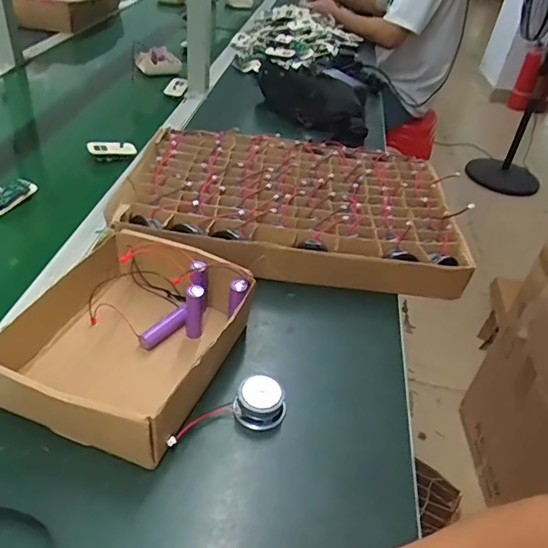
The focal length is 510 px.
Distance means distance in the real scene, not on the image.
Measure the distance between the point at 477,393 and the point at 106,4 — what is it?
61.21 inches

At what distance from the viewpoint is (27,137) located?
1250 millimetres

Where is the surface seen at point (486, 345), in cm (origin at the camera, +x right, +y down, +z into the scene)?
(66.6, 22.6, 159.2)

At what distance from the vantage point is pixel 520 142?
2.322 metres

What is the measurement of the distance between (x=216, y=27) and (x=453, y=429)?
1629 mm

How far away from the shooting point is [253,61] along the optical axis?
1.235 m

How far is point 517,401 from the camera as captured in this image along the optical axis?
3.638 feet

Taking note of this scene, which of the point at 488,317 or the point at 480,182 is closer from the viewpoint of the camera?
the point at 488,317

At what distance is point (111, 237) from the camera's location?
0.572 meters

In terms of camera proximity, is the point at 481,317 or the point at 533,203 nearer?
the point at 481,317

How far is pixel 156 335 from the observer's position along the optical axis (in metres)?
0.537

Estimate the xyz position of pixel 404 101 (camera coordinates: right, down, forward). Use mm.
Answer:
(423, -557, 1640)

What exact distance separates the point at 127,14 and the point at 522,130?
5.854 ft

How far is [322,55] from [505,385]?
0.923 m

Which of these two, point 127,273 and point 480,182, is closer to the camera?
point 127,273

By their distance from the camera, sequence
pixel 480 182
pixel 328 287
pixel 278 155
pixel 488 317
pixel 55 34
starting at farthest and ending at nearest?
pixel 480 182 > pixel 488 317 > pixel 55 34 > pixel 278 155 > pixel 328 287

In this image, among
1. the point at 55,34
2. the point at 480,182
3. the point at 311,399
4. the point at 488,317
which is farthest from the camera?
the point at 480,182

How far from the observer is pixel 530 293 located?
108.5 centimetres

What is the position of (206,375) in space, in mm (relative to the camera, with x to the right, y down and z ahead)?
(-64, 97, 485)

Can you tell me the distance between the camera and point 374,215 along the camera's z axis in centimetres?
69.6

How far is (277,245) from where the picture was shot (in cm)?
62.4

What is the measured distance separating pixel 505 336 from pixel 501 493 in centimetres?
35.2

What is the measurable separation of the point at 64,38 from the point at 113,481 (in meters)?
1.254
